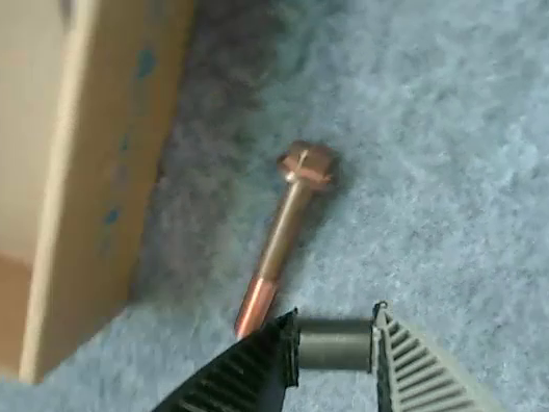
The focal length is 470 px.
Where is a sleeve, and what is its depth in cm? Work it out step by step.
Pixel: (334, 349)
Endpoints: (298, 344), (371, 344)
Apparent size = 371 - 298 = 73 px
True size ≈ 1.9 cm
Distance = focal length · true size / apparent size = 470 · 1.9 / 73 = 12.2 cm
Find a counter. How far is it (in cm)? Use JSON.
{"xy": [514, 156], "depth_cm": 14.5}
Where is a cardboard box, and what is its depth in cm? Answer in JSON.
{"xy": [88, 156], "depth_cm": 12.0}
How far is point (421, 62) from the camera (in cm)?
14.1
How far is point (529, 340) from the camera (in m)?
0.163
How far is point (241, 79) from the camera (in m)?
0.150
